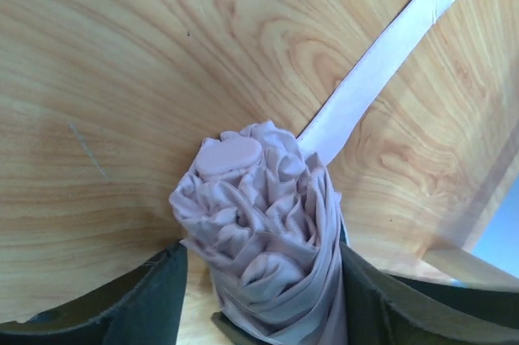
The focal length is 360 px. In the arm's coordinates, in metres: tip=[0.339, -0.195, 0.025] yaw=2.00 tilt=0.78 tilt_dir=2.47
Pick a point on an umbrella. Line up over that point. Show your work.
Umbrella: pixel (262, 227)
Spot straight below the gripper: (223, 223)
Gap right in the image ≈ -0.013 m, ignoring height (the point only appears right of the landing spot because of the viewpoint)
Gap up in the image ≈ 0.026 m
Image right, in the arm's axes = (cos(yaw), sin(yaw)) = (cos(2.00), sin(2.00)) = (-0.416, 0.909)
Image up, in the arm's axes = (-sin(yaw), cos(yaw)) = (-0.909, -0.416)
Move = gap right × image right + gap up × image up = -0.013 × (-0.416, 0.909) + 0.026 × (-0.909, -0.416) = (-0.018, -0.023) m
Target = tip + move = (0.339, -0.195) + (-0.018, -0.023) = (0.321, -0.218) m
Distance to move = √((-0.018)² + (-0.023)²) = 0.029 m
Lined up before the move (within 0.02 m)? 0.029 ≥ 0.02, so no
